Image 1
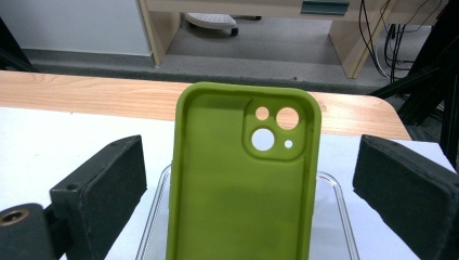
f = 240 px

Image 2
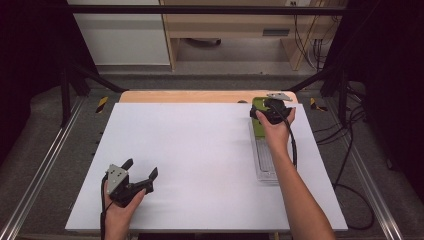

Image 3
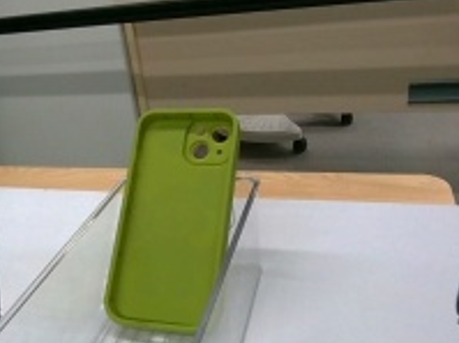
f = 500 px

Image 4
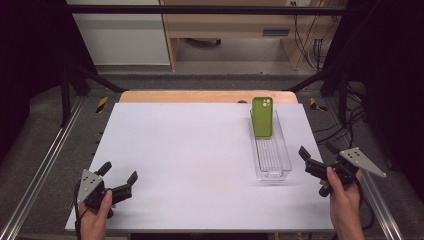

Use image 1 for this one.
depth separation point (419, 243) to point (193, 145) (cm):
6.5
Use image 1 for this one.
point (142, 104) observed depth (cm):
31.1
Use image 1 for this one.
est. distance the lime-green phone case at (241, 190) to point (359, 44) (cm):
143.0
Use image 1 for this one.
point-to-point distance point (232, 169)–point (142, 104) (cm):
22.2
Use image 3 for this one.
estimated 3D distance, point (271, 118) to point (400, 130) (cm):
54.5
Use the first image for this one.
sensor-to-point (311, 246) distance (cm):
17.6
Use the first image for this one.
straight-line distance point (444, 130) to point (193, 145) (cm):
113.7
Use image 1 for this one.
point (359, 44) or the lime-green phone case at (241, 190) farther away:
point (359, 44)
